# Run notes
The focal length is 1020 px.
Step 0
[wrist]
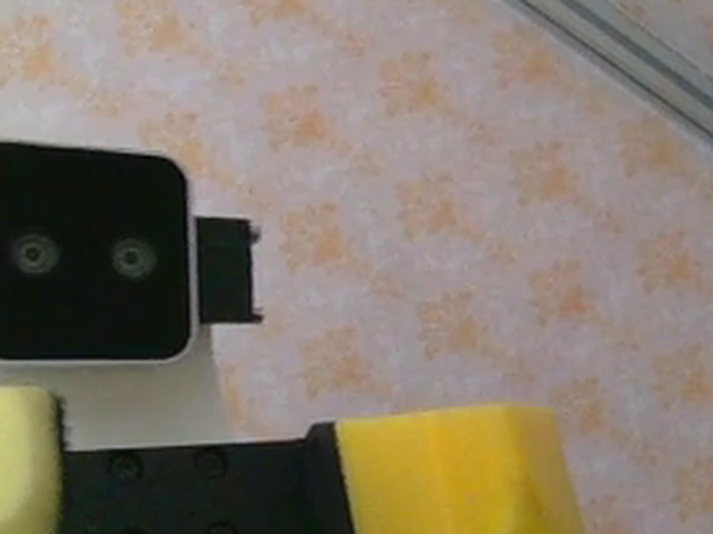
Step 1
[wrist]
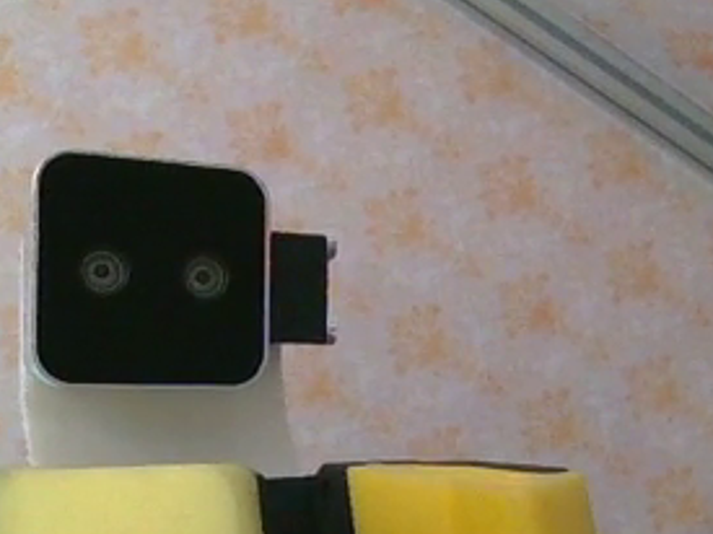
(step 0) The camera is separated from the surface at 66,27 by 77.6 cm.
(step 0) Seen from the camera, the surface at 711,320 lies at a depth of 80.0 cm.
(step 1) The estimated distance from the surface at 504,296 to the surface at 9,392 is 37.2 cm.
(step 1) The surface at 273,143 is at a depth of 78.8 cm.
